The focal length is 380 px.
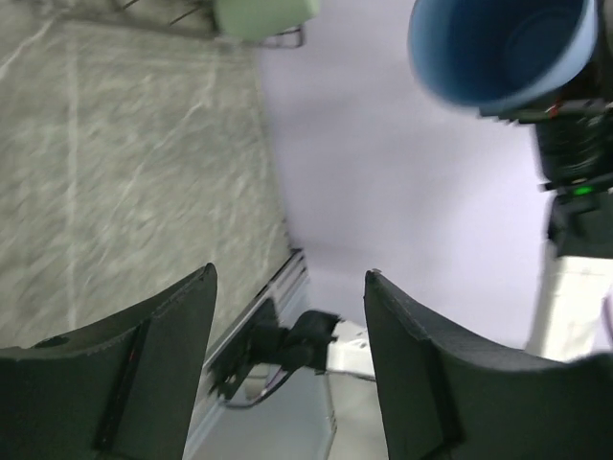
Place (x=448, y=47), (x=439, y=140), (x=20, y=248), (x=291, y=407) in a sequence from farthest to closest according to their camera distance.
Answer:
(x=291, y=407)
(x=439, y=140)
(x=20, y=248)
(x=448, y=47)

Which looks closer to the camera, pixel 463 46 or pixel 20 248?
pixel 463 46

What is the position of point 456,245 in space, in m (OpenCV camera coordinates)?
(0.300, 0.027, 0.743)

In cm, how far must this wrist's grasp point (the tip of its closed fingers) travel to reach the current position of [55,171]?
28.3

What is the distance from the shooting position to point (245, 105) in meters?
0.65

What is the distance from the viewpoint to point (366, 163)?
0.74 m

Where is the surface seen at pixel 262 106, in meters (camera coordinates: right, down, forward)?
(-0.080, -0.237, 0.706)

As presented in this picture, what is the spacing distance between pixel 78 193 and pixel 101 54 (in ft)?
0.48

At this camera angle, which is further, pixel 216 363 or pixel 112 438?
pixel 216 363

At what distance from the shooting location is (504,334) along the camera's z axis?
0.78m

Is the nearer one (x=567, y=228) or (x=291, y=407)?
(x=567, y=228)

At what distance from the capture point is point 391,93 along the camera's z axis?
26.96 inches

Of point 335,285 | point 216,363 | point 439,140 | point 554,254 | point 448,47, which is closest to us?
point 448,47

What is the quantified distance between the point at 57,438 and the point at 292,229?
78.9 centimetres

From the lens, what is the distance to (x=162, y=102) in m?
0.45

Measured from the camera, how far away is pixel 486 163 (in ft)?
2.21

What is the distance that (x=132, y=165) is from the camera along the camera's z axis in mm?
405

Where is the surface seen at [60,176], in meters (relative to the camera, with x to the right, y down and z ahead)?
(-0.216, -0.049, 0.328)

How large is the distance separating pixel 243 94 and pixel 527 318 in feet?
2.29

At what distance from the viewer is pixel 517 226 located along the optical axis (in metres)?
0.69

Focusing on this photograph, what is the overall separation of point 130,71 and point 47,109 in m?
0.12

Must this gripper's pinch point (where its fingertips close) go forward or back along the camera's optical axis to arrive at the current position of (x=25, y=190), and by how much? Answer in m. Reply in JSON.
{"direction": "forward", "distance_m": 0.150}

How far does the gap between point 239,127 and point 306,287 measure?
0.41 m

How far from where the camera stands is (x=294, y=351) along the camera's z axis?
0.54m

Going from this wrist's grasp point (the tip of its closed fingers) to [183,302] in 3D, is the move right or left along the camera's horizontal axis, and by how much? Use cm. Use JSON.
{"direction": "left", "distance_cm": 3.0}

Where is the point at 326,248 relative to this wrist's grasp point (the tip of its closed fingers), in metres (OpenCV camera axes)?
(0.053, 0.019, 0.690)

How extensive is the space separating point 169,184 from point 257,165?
24.0 centimetres
